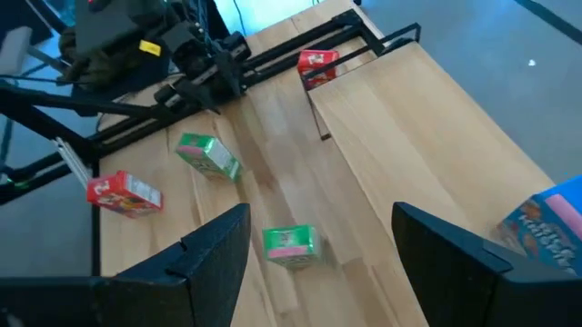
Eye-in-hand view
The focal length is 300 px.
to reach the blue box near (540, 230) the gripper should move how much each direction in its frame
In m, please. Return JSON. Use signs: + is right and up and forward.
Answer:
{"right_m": 0.188, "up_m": -0.078, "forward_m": 0.108}
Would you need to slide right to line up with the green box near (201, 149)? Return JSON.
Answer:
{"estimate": false}
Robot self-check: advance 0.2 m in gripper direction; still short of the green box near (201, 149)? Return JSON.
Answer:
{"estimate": true}
